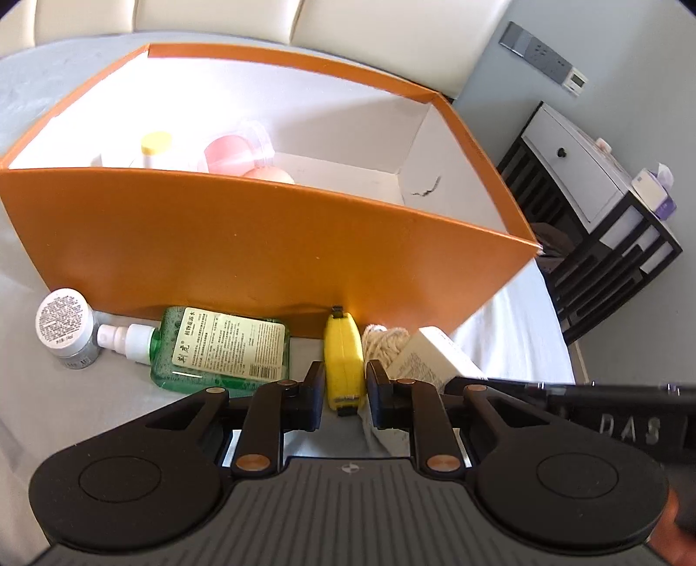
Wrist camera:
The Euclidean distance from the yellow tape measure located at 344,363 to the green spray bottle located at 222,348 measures 6.9 centimeters.
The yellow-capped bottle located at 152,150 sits 16.1 centimeters from the camera.
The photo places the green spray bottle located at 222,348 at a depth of 16.7 centimeters.
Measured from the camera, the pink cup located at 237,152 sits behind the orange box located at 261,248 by 10.6 centimeters.
